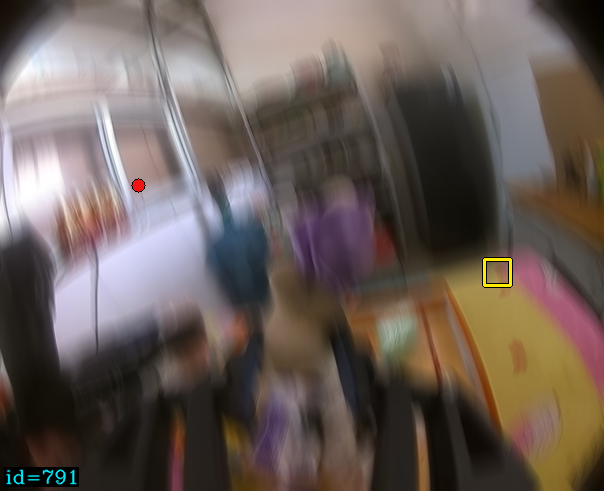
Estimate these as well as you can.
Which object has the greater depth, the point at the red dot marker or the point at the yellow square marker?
The point at the red dot marker.
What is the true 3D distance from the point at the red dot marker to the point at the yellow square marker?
Approximately 49.0 inches.
